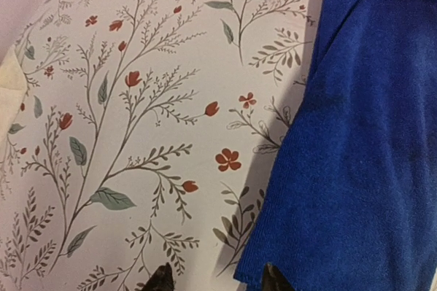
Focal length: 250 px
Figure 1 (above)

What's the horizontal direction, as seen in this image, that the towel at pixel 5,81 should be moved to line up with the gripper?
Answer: Right
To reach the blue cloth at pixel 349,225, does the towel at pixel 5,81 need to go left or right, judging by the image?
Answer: Right
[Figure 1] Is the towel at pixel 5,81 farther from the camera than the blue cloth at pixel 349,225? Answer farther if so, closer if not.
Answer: Farther
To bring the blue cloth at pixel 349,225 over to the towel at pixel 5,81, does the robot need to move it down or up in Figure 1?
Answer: Up
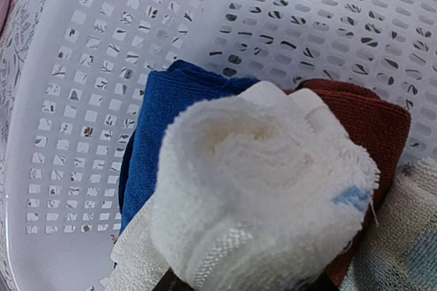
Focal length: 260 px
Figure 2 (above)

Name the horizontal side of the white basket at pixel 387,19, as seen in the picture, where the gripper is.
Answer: Left
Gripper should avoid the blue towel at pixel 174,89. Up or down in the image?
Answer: Down
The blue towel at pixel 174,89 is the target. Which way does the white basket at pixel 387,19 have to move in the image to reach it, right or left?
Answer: Left
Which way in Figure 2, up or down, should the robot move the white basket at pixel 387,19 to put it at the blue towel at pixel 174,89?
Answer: Down
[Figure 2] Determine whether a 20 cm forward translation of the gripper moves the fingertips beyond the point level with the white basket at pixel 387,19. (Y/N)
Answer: Y
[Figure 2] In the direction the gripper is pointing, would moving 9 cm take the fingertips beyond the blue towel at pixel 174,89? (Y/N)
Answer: Y
